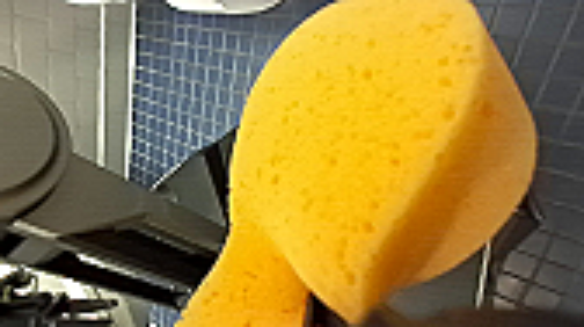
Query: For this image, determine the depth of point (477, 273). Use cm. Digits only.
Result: 34.2
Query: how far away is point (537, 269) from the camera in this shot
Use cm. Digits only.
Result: 56.4
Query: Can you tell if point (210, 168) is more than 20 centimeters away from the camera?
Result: yes
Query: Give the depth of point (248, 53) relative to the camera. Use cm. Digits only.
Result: 81.6
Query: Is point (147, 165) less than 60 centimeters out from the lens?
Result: no
